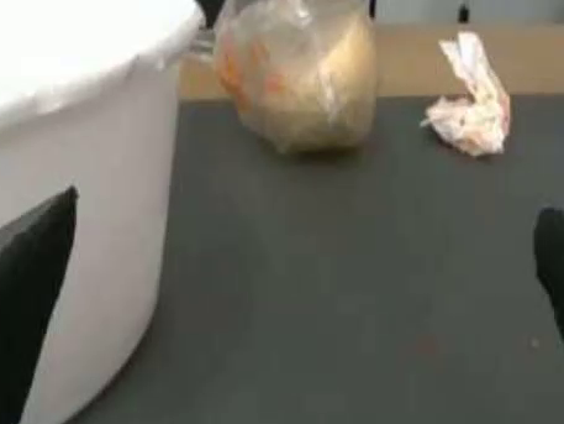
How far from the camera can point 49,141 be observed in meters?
0.137

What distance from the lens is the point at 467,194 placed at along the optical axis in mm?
341

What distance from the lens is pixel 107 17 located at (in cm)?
26.2

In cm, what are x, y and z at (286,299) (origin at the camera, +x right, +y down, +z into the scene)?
(0.2, 2.8, 25.2)

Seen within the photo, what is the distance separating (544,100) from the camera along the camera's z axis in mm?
500

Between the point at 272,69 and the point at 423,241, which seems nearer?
the point at 423,241

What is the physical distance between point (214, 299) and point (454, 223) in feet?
0.445

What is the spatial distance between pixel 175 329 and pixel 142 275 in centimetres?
3.6

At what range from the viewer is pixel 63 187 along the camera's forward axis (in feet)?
0.478

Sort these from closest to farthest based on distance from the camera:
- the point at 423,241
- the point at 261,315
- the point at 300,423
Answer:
1. the point at 300,423
2. the point at 261,315
3. the point at 423,241

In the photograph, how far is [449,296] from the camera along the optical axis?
10.24 inches

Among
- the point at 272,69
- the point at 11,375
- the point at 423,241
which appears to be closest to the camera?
the point at 11,375

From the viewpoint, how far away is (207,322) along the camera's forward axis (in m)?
0.236

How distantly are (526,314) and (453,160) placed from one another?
0.144m

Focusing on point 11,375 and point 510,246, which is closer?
point 11,375

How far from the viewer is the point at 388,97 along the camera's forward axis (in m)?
0.492

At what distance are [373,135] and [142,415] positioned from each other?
255mm

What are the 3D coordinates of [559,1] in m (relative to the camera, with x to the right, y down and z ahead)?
(1.497, -0.849, 3.294)

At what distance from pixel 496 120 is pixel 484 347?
197 millimetres

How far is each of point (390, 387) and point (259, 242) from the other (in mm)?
96

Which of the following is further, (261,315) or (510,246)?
(510,246)

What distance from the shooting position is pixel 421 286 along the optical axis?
264 millimetres

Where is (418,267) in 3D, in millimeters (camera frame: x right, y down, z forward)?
(63, 19, 277)
